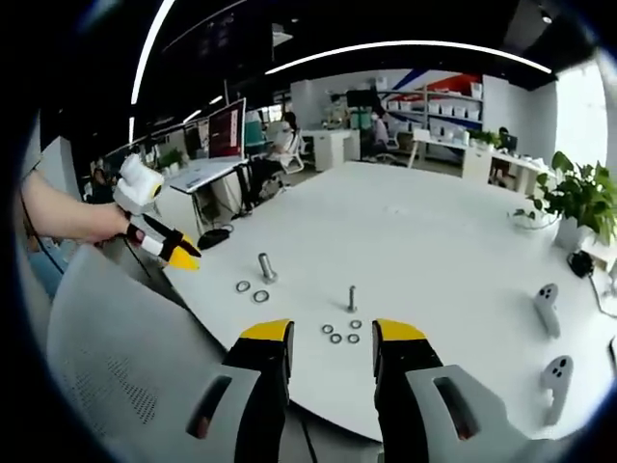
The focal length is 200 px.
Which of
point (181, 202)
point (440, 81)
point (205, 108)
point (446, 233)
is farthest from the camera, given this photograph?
point (205, 108)

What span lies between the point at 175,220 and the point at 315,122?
5.154 metres

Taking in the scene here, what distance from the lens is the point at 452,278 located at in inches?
14.08

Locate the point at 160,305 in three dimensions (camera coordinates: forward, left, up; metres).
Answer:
(0.272, 0.307, -0.138)

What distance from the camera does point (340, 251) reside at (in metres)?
0.476

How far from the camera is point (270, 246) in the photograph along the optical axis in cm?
51.7

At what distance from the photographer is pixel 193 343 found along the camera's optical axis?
0.909ft

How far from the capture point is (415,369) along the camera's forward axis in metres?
0.058

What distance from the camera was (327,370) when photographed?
23.9cm

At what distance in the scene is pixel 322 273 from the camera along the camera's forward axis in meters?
0.417

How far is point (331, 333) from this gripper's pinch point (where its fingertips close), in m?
0.197

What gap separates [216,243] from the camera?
54.6 centimetres

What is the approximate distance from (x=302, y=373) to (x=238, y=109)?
0.822 m

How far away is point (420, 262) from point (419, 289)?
8.1 cm

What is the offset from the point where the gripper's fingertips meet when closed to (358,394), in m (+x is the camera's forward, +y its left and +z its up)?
(0.076, -0.034, -0.159)

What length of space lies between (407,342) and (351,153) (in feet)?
13.607

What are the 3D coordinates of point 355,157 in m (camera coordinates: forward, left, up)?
(3.879, -0.628, 1.484)

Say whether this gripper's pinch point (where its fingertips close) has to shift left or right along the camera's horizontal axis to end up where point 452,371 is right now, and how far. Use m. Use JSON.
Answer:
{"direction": "right", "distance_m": 0.036}

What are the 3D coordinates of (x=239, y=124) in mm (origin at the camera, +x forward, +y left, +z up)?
(639, 314, 398)

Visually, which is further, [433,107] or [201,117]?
[201,117]

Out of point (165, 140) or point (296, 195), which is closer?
point (296, 195)

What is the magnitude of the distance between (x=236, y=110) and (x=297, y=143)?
7.012ft

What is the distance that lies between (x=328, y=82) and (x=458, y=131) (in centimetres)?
432.3

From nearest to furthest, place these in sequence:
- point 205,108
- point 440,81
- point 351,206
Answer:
point 351,206, point 440,81, point 205,108

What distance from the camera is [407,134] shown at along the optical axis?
4281mm

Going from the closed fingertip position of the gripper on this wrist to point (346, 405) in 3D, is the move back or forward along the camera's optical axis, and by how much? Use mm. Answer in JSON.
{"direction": "forward", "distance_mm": 63}

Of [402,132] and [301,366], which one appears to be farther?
[402,132]
